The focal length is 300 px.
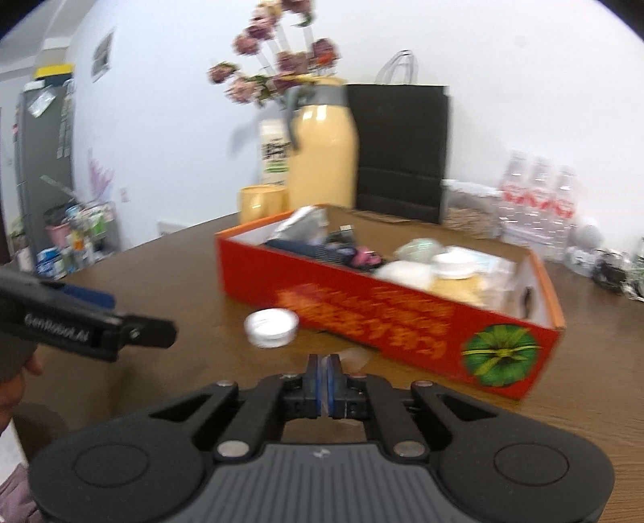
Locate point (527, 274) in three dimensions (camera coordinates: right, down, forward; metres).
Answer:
(0.250, -0.020, 0.306)

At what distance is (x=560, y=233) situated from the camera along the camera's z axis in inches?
19.63

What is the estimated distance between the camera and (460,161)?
1.975 feet

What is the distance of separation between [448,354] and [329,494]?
19.4 cm

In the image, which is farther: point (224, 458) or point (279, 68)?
point (279, 68)

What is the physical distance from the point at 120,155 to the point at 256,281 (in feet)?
5.298

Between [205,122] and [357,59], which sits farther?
[205,122]

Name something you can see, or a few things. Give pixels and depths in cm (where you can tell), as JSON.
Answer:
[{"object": "red box", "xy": [387, 318], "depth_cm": 22.8}, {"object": "bench", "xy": [168, 282], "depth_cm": 35.6}, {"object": "translucent ring", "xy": [354, 358]}]

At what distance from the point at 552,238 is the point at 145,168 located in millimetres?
1589

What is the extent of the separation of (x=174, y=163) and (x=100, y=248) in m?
0.931

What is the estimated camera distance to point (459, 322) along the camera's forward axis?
197 millimetres

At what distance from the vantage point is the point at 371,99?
0.552 m

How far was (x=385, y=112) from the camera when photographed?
0.549 m

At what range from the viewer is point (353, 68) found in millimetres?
618

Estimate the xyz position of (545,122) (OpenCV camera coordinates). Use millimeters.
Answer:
(500, -379, 452)

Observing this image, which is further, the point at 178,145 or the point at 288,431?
the point at 178,145

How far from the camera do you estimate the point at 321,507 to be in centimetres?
4.0

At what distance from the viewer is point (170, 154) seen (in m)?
1.057
